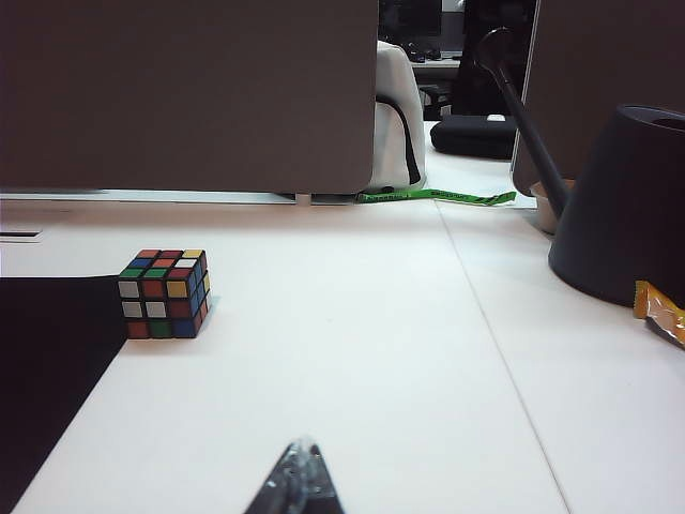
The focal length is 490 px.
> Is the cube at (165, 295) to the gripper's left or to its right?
left
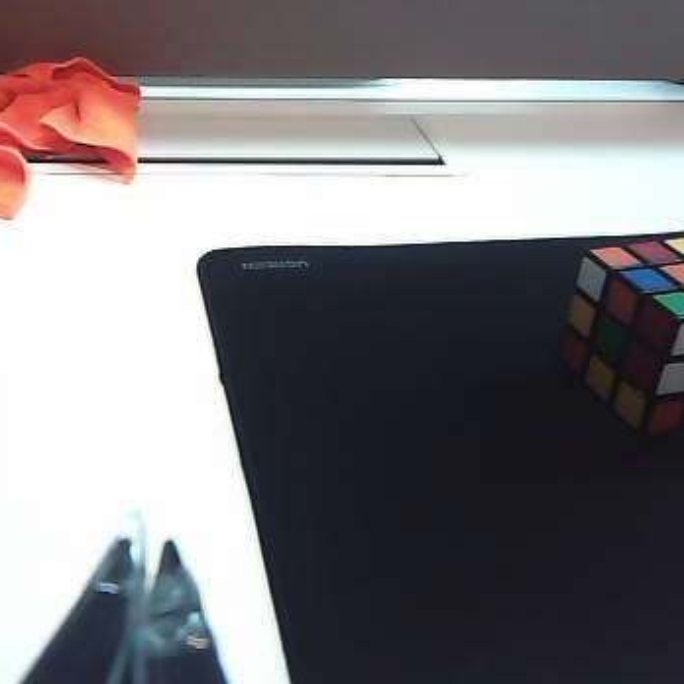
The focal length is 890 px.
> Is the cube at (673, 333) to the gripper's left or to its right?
right
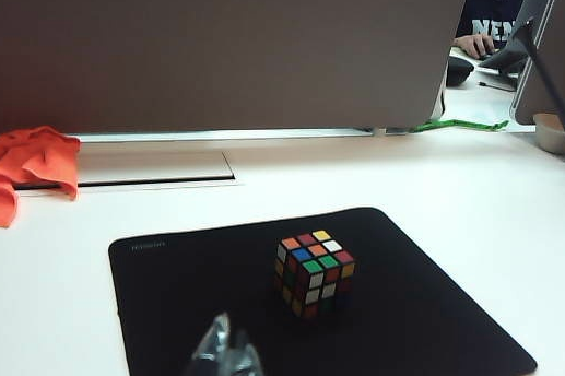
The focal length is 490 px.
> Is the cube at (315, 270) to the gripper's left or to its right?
right
